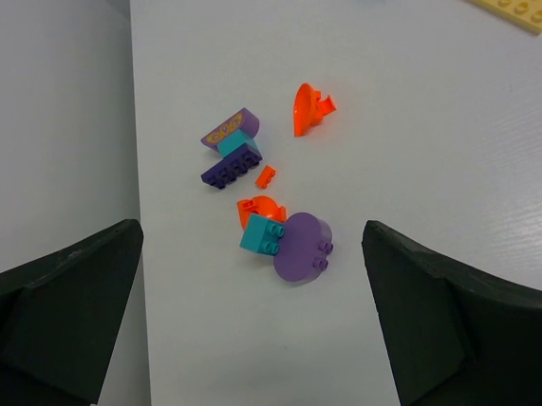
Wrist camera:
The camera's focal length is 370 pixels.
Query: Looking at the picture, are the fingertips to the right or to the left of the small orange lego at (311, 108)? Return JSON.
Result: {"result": "left"}
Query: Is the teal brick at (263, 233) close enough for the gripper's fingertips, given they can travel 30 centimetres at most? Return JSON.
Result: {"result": true}
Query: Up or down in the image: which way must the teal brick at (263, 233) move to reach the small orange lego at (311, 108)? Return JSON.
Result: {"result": "up"}
